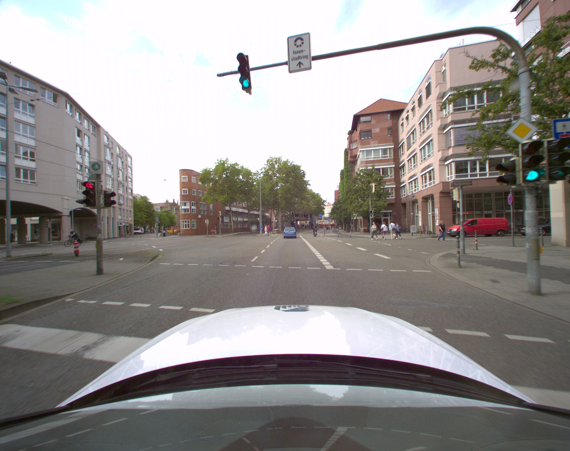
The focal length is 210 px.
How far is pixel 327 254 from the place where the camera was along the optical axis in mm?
10598

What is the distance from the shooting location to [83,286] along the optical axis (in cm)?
563

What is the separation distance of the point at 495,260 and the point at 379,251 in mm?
4516

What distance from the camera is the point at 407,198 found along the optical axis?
34.7m

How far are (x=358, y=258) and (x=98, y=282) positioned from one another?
9135 millimetres

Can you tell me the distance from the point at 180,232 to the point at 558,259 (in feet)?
206

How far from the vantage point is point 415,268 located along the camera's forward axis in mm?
7174

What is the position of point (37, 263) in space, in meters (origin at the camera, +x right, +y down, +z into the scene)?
(-11.60, 1.76, 9.82)

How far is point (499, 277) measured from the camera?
577 centimetres

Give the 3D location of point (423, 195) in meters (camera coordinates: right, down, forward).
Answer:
(18.06, -3.84, 28.59)

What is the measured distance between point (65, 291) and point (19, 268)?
20.2 ft

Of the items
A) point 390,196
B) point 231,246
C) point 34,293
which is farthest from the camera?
point 390,196

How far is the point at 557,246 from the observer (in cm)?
1122

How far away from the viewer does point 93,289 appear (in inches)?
212

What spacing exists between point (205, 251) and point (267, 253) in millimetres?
4201

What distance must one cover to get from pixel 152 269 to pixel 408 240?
17.4 meters

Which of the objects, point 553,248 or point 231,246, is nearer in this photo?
point 553,248

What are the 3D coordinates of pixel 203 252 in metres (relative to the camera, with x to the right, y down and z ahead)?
(-5.14, 1.65, 12.84)

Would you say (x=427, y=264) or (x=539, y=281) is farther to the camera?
(x=427, y=264)

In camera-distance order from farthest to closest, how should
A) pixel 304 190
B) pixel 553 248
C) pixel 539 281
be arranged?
pixel 304 190 > pixel 553 248 > pixel 539 281

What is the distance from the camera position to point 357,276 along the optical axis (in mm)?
6285

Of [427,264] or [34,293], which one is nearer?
[34,293]

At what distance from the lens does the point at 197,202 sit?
196ft
